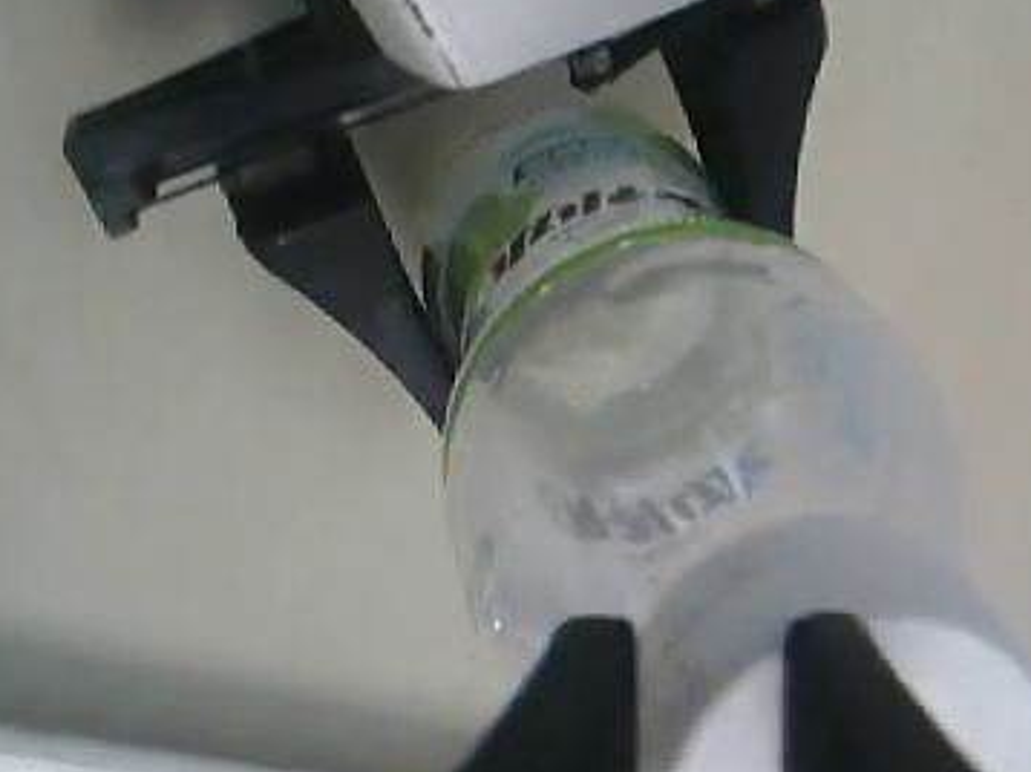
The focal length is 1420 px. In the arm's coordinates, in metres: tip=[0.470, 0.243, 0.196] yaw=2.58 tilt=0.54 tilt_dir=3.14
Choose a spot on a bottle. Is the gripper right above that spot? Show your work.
Bottle: pixel (701, 453)
Going straight down, the gripper lands at: (719, 726)
Offset right in the image ≈ 0.014 m
Offset up in the image ≈ 0.017 m
Image right, in the arm's axes = (cos(yaw), sin(yaw)) = (cos(2.58), sin(2.58)) = (-0.846, 0.533)
Image up, in the arm's axes = (-sin(yaw), cos(yaw)) = (-0.533, -0.846)
Move = offset right × image right + offset up × image up = 0.014 × (-0.846, 0.533) + 0.017 × (-0.533, -0.846) = (-0.021, -0.007) m
New position = tip + move = (0.470, 0.243) + (-0.021, -0.007) = (0.449, 0.236) m
Distance to move = √((-0.021)² + (-0.007)²) = 0.022 m
Lined up (within 0.02 m)? 0.022 ≥ 0.02, so no
